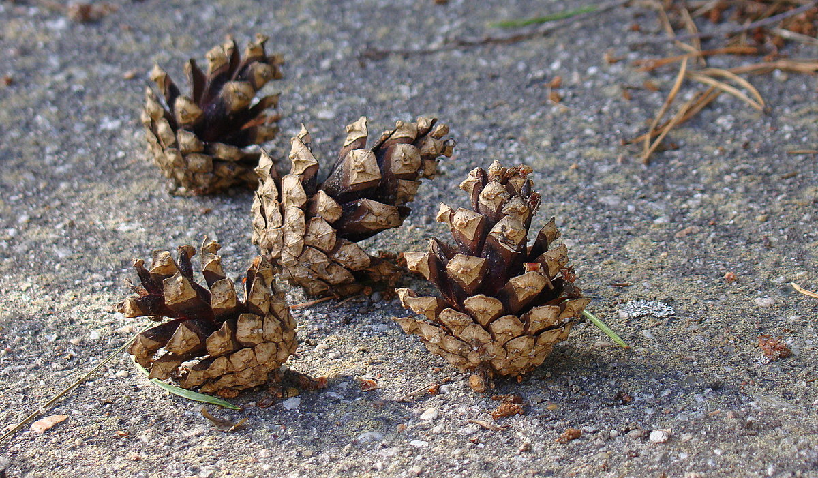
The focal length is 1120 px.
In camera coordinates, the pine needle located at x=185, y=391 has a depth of 9.6 inches.
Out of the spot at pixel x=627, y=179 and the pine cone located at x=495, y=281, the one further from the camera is the spot at pixel x=627, y=179.
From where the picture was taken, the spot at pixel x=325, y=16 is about 15.7 inches away.
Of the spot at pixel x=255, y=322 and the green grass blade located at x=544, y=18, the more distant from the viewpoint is the green grass blade located at x=544, y=18.
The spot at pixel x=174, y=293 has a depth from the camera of 9.1 inches.
